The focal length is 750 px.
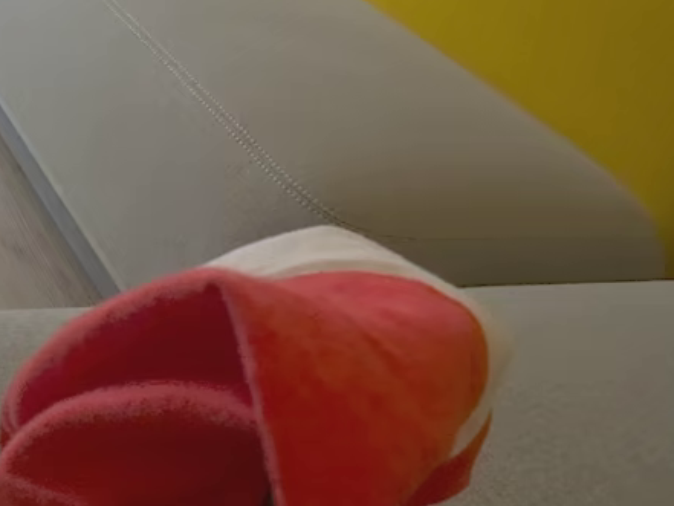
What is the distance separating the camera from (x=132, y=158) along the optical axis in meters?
0.760

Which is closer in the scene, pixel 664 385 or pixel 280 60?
pixel 664 385

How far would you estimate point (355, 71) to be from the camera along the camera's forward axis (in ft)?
2.554

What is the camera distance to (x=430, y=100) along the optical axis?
0.765 m

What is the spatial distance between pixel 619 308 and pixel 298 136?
0.930ft

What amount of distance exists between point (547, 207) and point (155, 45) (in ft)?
1.326

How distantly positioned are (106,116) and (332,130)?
0.288 m

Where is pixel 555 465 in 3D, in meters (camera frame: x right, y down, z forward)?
(0.097, 0.094, 0.327)

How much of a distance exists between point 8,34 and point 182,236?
0.531m

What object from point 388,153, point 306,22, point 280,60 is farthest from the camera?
point 306,22

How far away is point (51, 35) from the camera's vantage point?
919 millimetres

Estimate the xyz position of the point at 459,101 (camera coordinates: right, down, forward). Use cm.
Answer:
(12.2, -15.0, 78.2)

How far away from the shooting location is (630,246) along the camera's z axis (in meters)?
0.711

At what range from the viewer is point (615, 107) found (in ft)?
3.029

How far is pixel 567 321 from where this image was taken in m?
0.464

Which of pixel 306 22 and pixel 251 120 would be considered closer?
pixel 251 120

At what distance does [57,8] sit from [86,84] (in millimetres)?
142

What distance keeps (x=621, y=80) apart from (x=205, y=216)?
551mm

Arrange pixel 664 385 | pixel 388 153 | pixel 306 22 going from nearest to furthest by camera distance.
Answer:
1. pixel 664 385
2. pixel 388 153
3. pixel 306 22

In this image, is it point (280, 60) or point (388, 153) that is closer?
point (388, 153)

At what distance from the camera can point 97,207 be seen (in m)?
0.812

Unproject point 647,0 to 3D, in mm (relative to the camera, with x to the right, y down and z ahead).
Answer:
(357, -288, 909)

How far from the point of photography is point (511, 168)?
2.229ft
